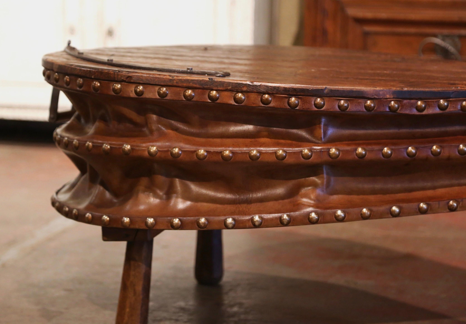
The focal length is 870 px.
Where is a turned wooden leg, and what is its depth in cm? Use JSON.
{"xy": [209, 257], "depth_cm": 198.1}
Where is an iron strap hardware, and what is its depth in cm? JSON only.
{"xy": [140, 67], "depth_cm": 133.7}
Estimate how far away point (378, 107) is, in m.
1.26
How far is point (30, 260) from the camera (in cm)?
217.5
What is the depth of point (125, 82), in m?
1.28
